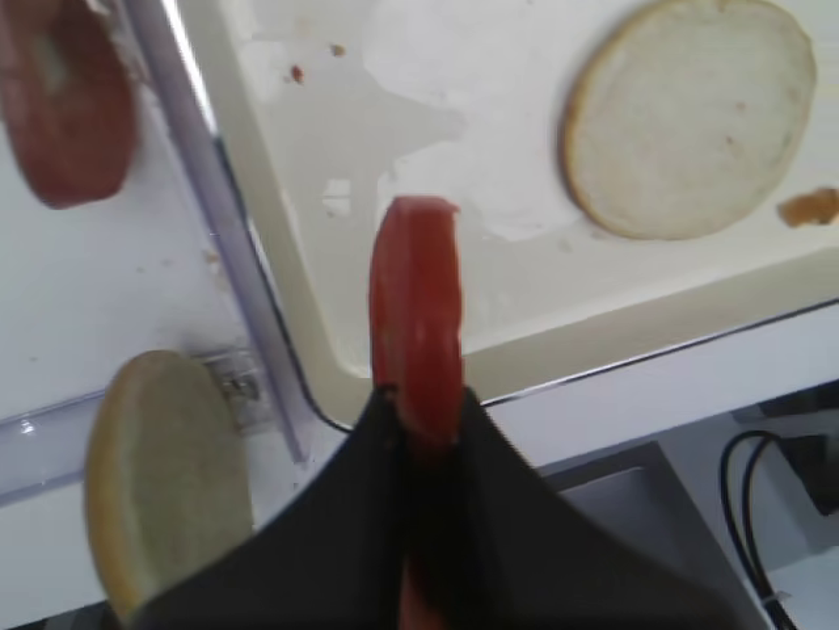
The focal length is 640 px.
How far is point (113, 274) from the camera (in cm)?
23.0
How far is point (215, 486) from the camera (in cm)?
21.3
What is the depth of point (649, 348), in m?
0.25
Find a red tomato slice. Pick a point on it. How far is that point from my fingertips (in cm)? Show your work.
Where the fingertips would meet: at (426, 432), depth ≈ 12.1 cm
Red tomato slice: at (414, 269), depth ≈ 9.5 cm
Ahead = object depth - fingertip depth = 9.5 - 12.1 = -2.6 cm
Right of the fingertips ≈ -0.2 cm
Down from the fingertips ≈ -3.0 cm
Distance = √(ahead² + right² + down²) = √((-2.6)² + (-0.2)² + (-3.0)²) = 4.0 cm
